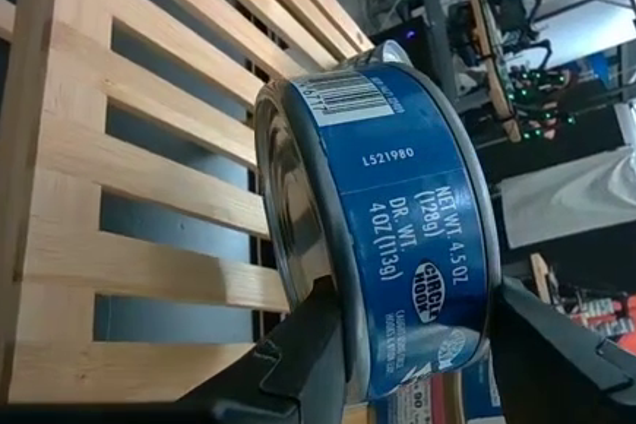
side offset from the jaws to the blue-labelled tin at x=380, y=217 - 10 mm left
Own-frame vertical TCP shift toward the blue-labelled tin at x=380, y=217 - up
